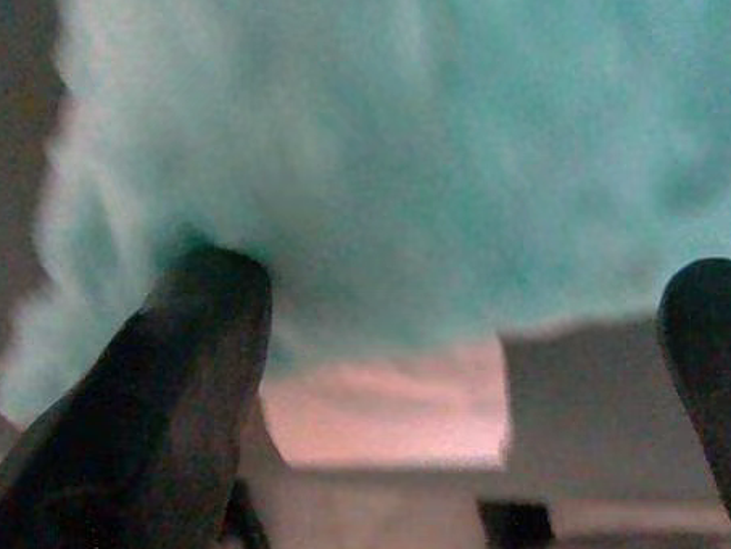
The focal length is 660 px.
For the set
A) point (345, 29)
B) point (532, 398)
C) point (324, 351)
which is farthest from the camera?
point (532, 398)

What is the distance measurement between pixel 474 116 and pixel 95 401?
57mm

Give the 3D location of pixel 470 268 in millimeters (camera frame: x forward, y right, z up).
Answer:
(105, 17, 1)

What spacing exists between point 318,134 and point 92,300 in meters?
0.05

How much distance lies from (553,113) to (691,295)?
0.03 m

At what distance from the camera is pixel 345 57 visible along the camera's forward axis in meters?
0.08

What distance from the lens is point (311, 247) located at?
99 millimetres

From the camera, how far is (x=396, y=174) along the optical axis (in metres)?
0.09

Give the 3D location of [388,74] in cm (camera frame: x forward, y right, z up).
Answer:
(8.0, 0.3, 2.5)

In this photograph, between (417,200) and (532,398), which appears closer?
(417,200)

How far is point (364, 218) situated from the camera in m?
0.10

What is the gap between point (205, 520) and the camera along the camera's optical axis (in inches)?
3.02

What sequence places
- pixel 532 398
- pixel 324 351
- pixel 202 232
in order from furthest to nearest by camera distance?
pixel 532 398, pixel 324 351, pixel 202 232

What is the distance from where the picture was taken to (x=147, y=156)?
92mm

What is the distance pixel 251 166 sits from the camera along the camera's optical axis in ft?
0.29

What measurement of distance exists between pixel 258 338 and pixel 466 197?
0.04 meters

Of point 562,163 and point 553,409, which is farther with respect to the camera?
point 553,409

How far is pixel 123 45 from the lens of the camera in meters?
0.08

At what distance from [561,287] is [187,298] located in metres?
0.06

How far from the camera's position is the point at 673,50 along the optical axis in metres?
0.08

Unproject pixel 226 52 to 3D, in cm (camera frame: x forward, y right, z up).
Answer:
(7.8, -1.7, 2.7)

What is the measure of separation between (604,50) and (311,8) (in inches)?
1.51

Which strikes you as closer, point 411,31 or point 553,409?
point 411,31
